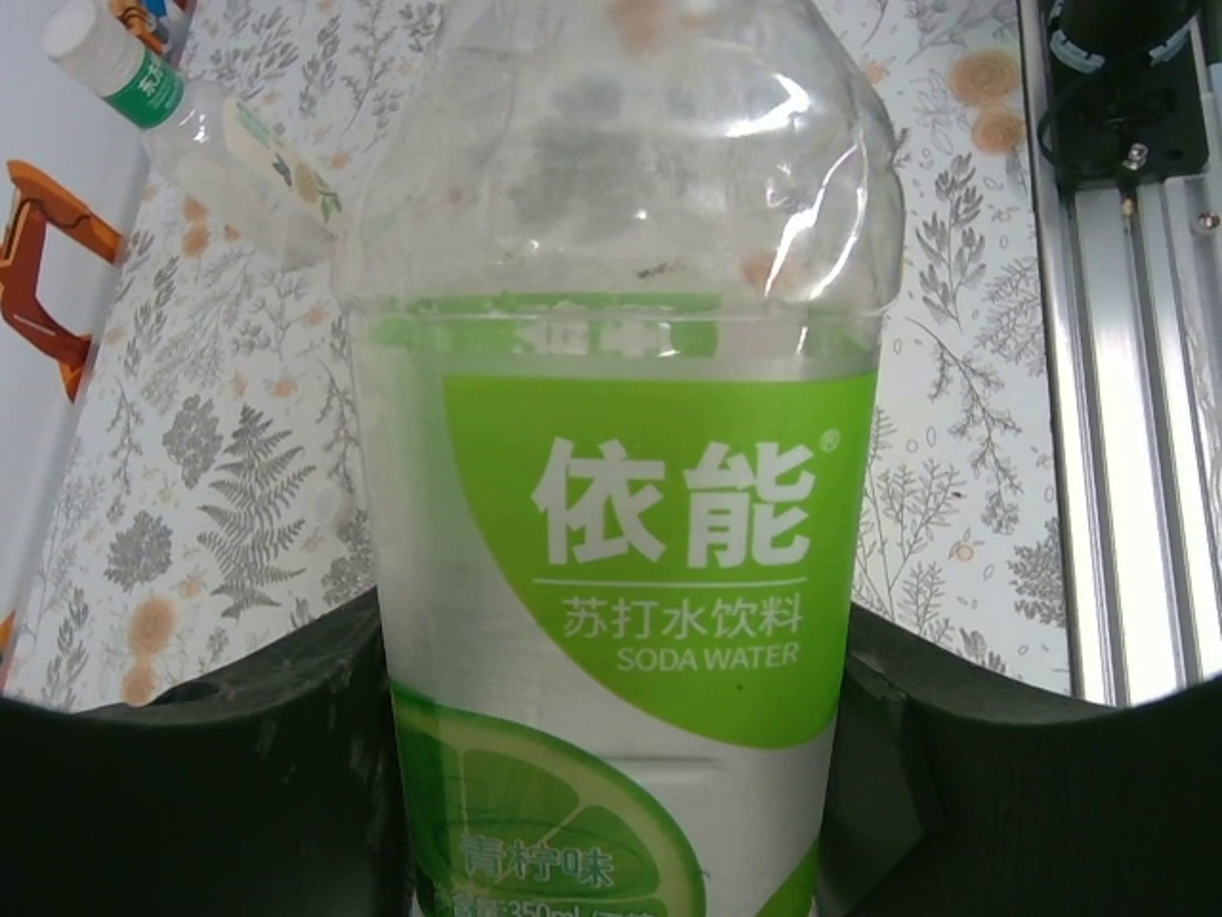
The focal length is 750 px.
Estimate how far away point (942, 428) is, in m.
0.406
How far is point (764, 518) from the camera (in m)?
0.069
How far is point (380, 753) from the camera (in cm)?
8.6
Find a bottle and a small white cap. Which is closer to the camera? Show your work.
Bottle: pixel (210, 144), depth ≈ 46.1 cm
Small white cap: pixel (86, 39), depth ≈ 39.6 cm
Compare the depths: 39.6 < 46.1
Closer: small white cap
